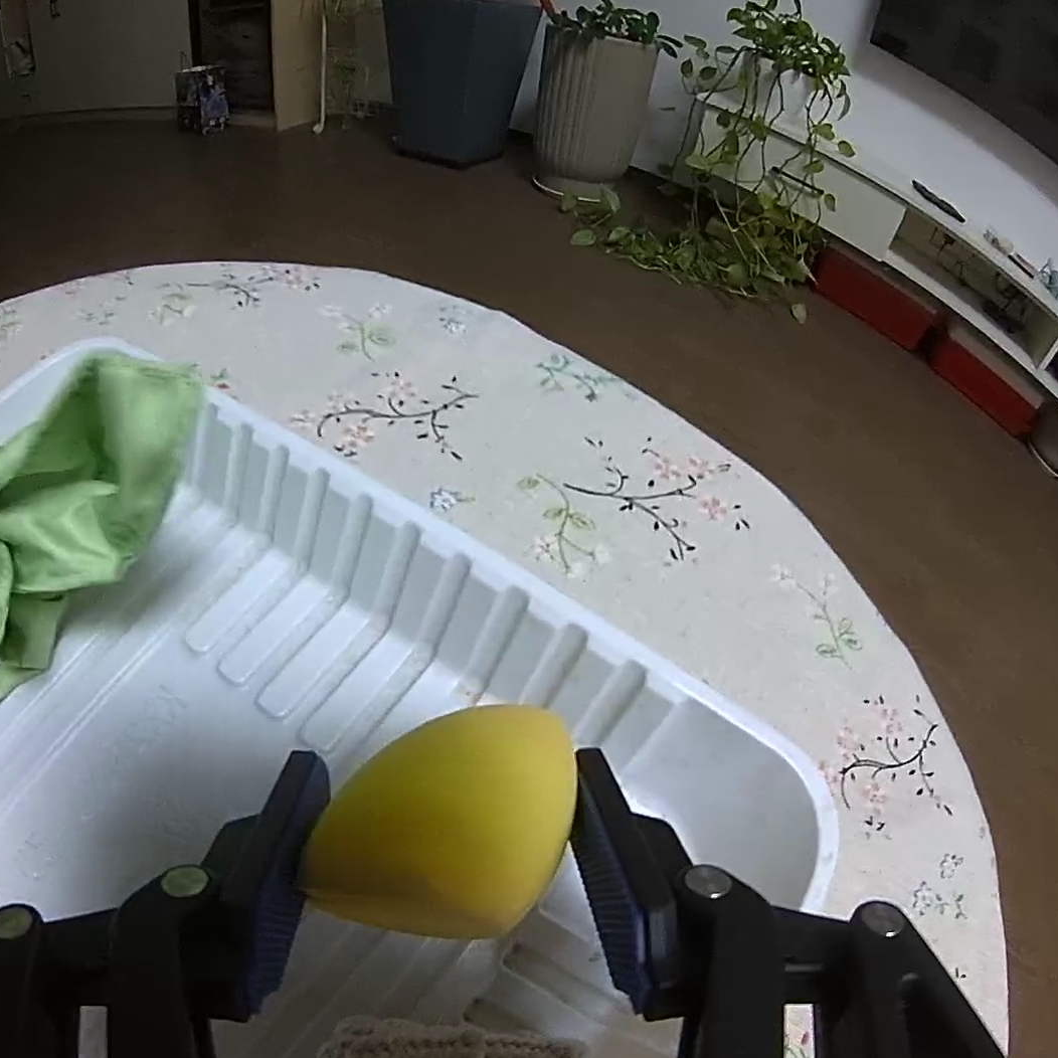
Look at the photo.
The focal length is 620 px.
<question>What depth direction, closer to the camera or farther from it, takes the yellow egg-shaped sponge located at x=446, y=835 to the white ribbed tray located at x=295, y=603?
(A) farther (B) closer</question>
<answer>A</answer>
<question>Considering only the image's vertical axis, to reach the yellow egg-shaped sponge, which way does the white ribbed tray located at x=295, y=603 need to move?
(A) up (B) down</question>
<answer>B</answer>
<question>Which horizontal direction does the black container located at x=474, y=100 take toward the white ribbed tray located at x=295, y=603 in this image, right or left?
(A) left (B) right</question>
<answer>A</answer>
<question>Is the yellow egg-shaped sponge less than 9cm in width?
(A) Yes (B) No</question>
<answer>A</answer>
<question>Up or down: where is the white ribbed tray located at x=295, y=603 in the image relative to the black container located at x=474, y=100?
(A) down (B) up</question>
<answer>A</answer>
